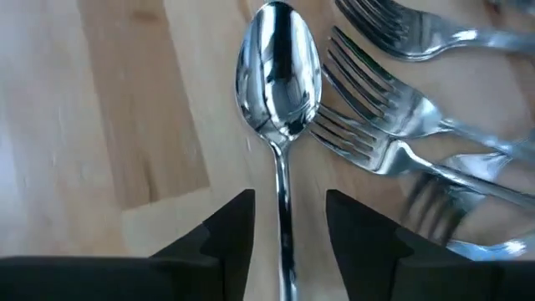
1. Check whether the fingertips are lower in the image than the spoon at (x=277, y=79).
Yes.
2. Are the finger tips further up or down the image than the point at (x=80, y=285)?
In the image, the finger tips appear further up.
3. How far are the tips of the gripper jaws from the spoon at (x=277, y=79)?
My estimate: 2.0 in.
